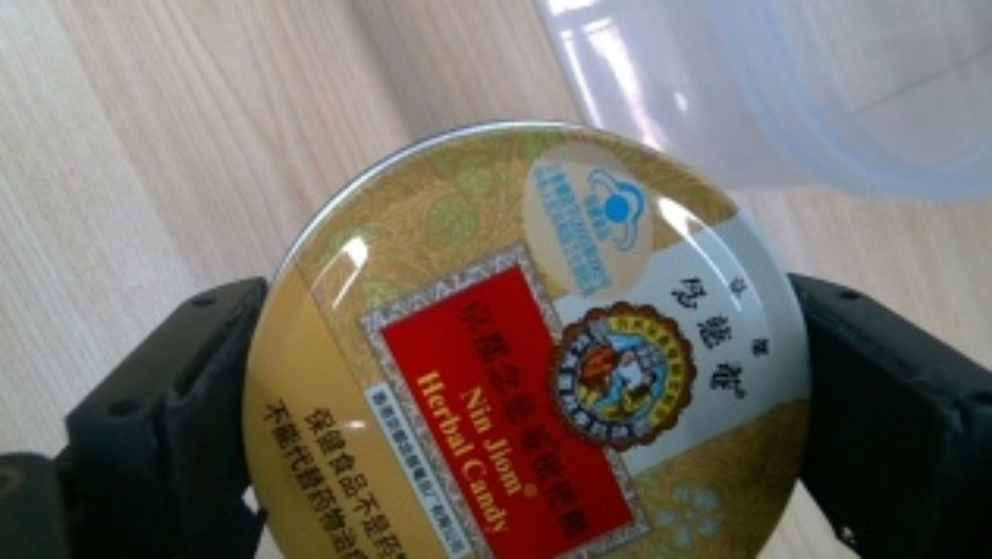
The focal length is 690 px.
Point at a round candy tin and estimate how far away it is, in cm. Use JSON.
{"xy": [528, 381], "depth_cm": 7.7}
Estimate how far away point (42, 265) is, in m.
0.188
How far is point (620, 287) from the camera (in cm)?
7.6
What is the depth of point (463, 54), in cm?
20.3
